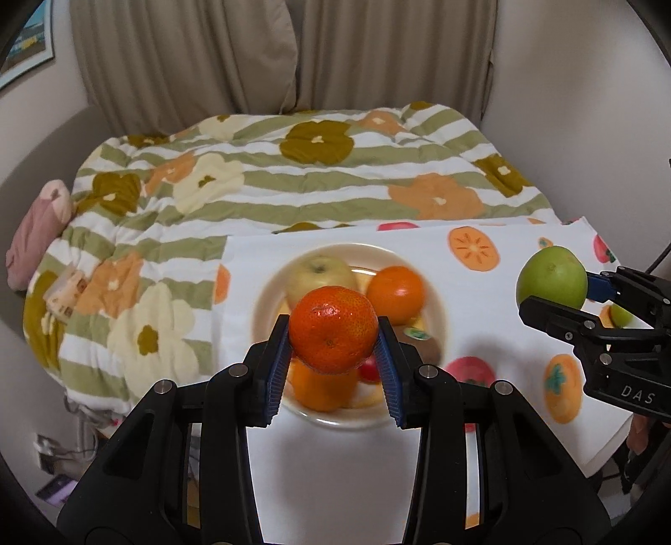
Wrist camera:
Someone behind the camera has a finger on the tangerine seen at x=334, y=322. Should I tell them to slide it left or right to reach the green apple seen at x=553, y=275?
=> right
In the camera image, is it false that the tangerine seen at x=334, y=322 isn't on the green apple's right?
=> no
